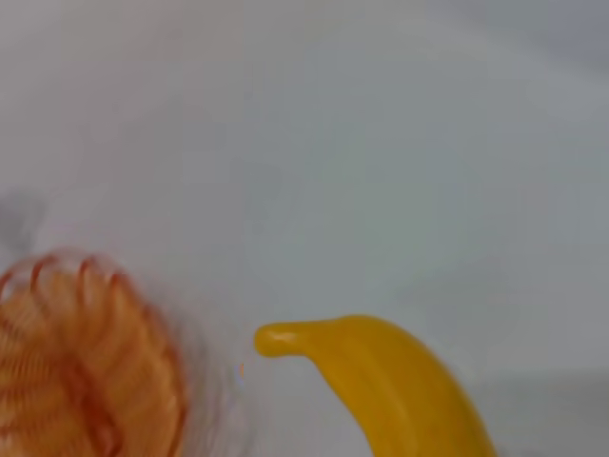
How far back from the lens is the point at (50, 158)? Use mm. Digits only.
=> 500
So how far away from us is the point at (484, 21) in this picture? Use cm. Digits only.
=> 47.5
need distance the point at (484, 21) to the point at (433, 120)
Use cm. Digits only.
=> 11.3
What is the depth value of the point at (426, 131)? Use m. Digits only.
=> 0.423
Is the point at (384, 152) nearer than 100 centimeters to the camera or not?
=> yes
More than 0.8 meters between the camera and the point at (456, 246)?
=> no
